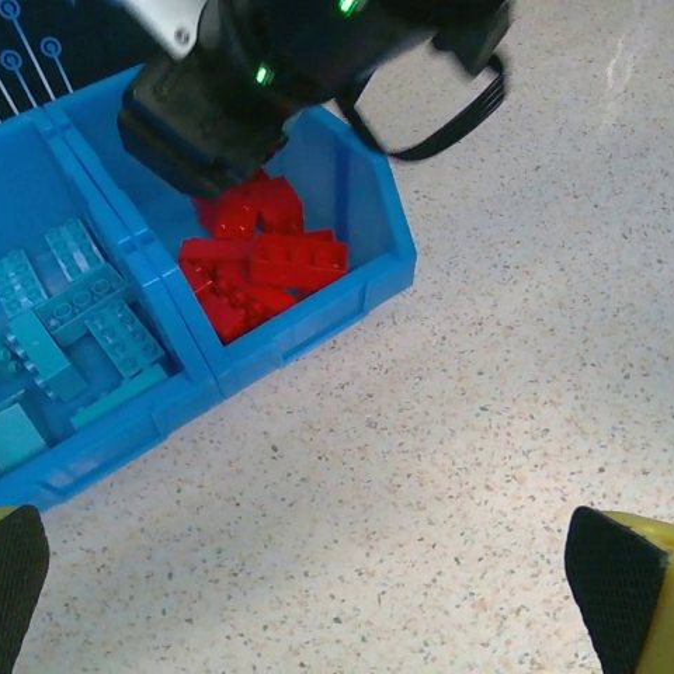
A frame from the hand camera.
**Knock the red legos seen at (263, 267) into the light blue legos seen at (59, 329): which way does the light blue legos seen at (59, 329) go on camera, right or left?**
left

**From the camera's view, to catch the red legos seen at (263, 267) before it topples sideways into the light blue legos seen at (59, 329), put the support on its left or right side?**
left

